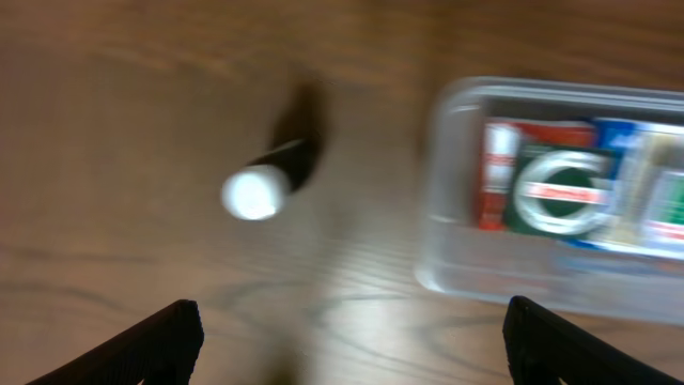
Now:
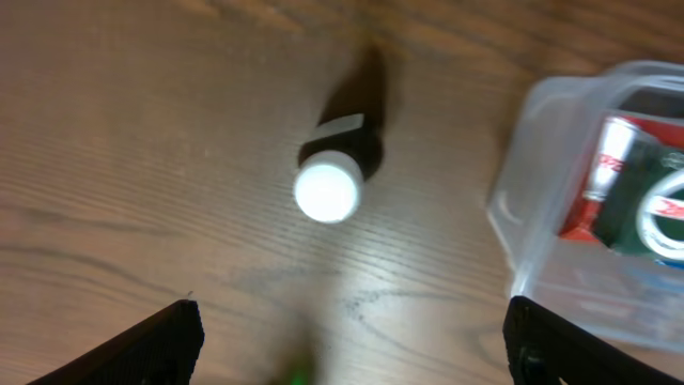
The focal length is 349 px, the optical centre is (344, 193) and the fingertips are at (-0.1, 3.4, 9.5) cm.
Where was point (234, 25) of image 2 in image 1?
[191, 77]
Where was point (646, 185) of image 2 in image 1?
[515, 173]
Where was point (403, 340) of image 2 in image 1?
[365, 343]
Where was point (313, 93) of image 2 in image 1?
[259, 127]
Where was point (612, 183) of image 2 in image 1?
[508, 177]
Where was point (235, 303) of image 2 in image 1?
[210, 321]
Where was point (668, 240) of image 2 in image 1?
[554, 218]
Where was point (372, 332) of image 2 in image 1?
[336, 338]
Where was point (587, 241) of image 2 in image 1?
[498, 230]
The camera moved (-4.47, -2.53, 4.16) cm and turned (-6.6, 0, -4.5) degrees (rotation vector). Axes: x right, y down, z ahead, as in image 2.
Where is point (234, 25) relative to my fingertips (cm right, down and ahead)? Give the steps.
In image 1: (191, 77)
Lens distortion: small
Without the rotation = (191, 77) rotated by (6.6, 0, 4.5) degrees = (195, 18)
Disparity in x = 195 - 234 = -39 px
Pixels from centre = 195 - 344 = -149 px
Depth = (focal length * move right - pixels from centre * move ahead) / disparity = (349 * (-4.47) - (-149) * 4.16) / (-39) = (-1560.03 - (-619.84)) / (-39) = -940.19 / (-39) = 24.1 cm
Right of the camera ~ -7.7 cm
Down from the camera ~ -11.8 cm
From the fingertips = (right, down, depth) - fingertips = (-7.7, -11.8, 24.1) - (-0.1, 3.4, 9.5) = (-7.6, -15.2, 14.6) cm
Between the fingers? no
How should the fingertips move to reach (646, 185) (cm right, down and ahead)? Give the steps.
In image 1: (515, 173)
Lens distortion: small
Without the rotation = (515, 173) rotated by (6.6, 0, 4.5) degrees = (520, 146)
Disparity in x = 520 - 646 = -126 px
Pixels from centre = 520 - 344 = 176 px
Depth = (focal length * move right - pixels from centre * move ahead) / disparity = (349 * (-4.47) - 176 * 4.16) / (-126) = (-1560.03 - 732.16) / (-126) = -2292.19 / (-126) = 18.2 cm
Right of the camera ~ 16.0 cm
Down from the camera ~ -0.4 cm
From the fingertips = (right, down, depth) - fingertips = (16.0, -0.4, 18.2) - (-0.1, 3.4, 9.5) = (16.1, -3.8, 8.7) cm
Between the fingers? no
